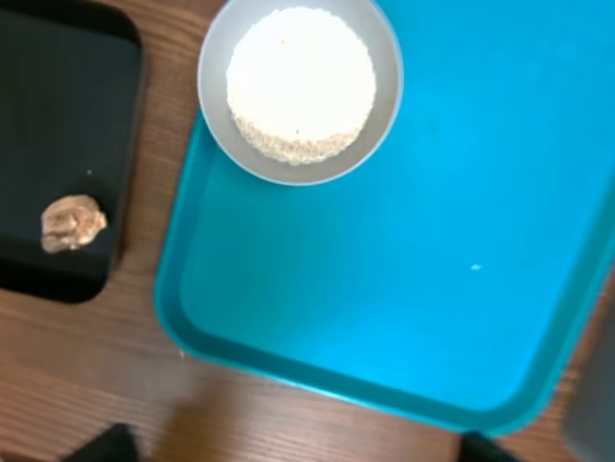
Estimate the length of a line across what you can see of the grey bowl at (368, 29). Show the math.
Real span ~ 12.2 cm
Endpoints: (198, 92), (401, 92)
Span in the image = 401 - 198 = 203 px
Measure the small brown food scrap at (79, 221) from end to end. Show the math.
Real span ~ 4.3 cm
Endpoints: (43, 227), (105, 218)
Span in the image = sqrt((105 - 43)**2 + (227 - 218)**2) = 63 px
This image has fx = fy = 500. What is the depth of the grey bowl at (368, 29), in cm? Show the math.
Depth = focal length * real span / span in the image = 500 * 12.2 / 203 = 30.0 cm
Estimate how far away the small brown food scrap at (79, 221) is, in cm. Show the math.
Depth = focal length * real span / span in the image = 500 * 4.3 / 63 = 34.1 cm
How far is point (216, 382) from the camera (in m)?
0.381
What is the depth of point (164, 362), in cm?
37.8
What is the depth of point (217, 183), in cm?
34.8
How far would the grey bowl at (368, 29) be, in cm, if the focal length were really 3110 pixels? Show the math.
Depth = focal length * real span / span in the image = 3110 * 12.2 / 203 = 186.9 cm
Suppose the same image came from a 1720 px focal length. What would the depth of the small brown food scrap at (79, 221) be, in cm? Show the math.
Depth = focal length * real span / span in the image = 1720 * 4.3 / 63 = 117.4 cm
